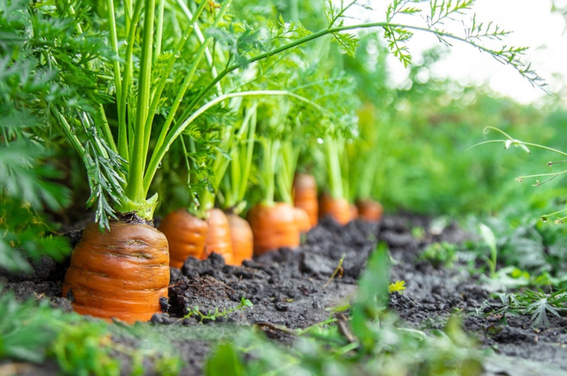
The carrot @ (118, 272) has a depth from the camera of 27.1 centimetres.
The surface at (96, 251) has a depth from the camera of 27.0 centimetres.
The green stem @ (203, 109) has a depth from the camera of 29.3 centimetres.
The green plant @ (218, 312) has a depth from the camera of 27.2 centimetres.
The surface at (177, 245) has a depth from the camera of 34.1 centimetres.
The surface at (173, 171) has a depth from the camera of 37.9 centimetres.
The surface at (548, 258) has a depth from the camera of 39.3 centimetres.
